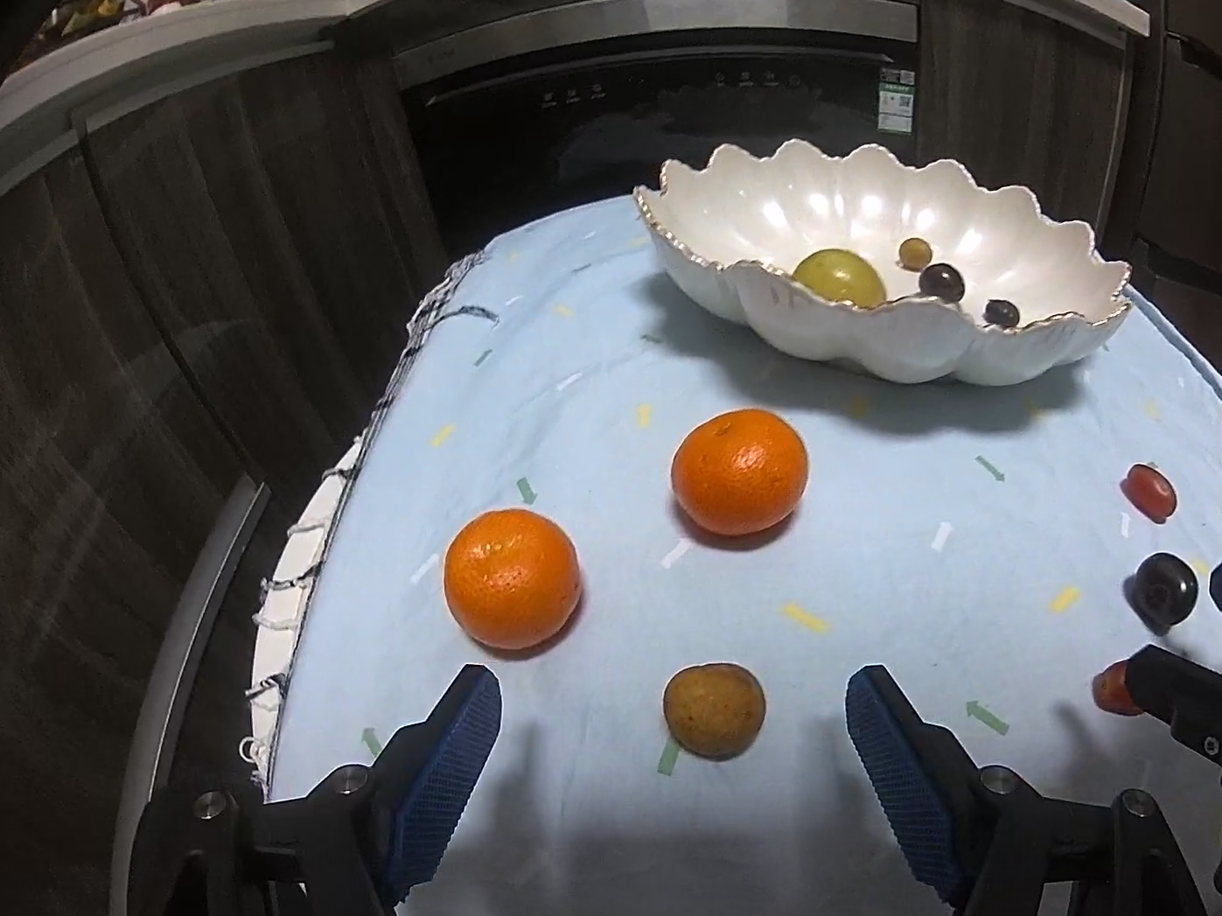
### From this photo, how wide is the small brown fruit at (714, 708)?
Maybe 2.7 centimetres.

### From the camera, how far is the oven?
That's 44.1 centimetres.

### What's the camera depth reading for the white scalloped bowl?
Somewhere near 17.8 centimetres.

### Q: distance between the yellow-green fruit at (837, 276) and the oven at (662, 101)?
Approximately 42.4 centimetres.

